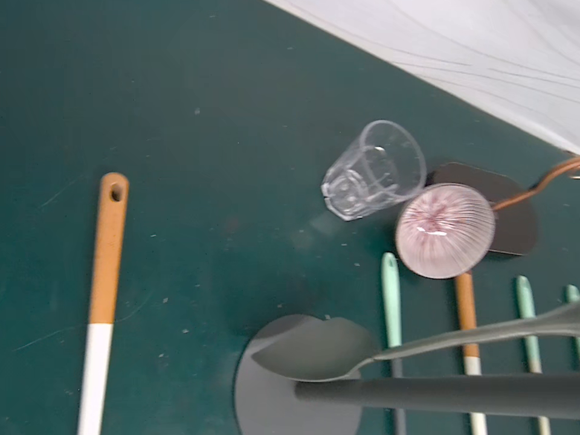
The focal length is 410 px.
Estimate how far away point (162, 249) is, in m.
0.37
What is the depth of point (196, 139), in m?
0.42
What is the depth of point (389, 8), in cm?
53.9
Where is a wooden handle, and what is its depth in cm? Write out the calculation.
Pixel: (112, 194)
Endpoints: (100, 322), (116, 173)
Span in the image = √((116 - 100)² + (322 - 173)²) = 150 px
Actual span ≈ 12.2 cm
Depth = focal length · actual span / span in the image = 410 · 12.2 / 150 = 33.3 cm
